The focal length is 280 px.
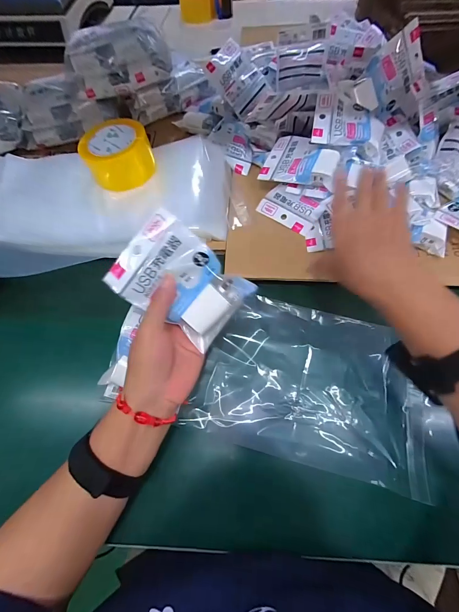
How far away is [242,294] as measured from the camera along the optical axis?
291mm

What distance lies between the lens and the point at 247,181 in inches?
20.00

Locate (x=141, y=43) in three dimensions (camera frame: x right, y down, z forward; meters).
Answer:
(-0.150, -0.445, 0.480)

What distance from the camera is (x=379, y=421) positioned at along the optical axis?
0.339m

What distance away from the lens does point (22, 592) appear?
8.62 inches

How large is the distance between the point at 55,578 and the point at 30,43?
101.9 cm

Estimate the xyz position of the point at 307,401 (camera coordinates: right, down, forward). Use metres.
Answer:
(0.097, 0.119, 0.351)

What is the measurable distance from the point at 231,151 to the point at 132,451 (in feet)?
1.634

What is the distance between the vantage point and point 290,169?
1.488 feet

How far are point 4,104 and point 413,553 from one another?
2.955 ft

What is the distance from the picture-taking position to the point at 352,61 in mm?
511

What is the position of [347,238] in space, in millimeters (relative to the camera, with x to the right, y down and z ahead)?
(125, -71, 300)

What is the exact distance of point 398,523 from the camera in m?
0.293

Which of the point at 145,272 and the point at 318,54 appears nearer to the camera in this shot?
the point at 145,272

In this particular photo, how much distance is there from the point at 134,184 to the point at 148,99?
203 mm

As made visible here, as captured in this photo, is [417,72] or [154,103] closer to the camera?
[417,72]

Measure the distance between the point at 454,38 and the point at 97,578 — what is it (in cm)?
116.3

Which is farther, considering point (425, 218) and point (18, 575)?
point (425, 218)

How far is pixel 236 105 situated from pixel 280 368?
19.68 inches

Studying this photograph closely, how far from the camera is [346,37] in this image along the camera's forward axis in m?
0.526

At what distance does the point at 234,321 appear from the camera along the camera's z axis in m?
0.385

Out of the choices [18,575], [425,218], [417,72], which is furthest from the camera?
[417,72]

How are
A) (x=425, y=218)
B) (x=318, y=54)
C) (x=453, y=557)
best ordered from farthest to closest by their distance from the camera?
(x=318, y=54) → (x=425, y=218) → (x=453, y=557)
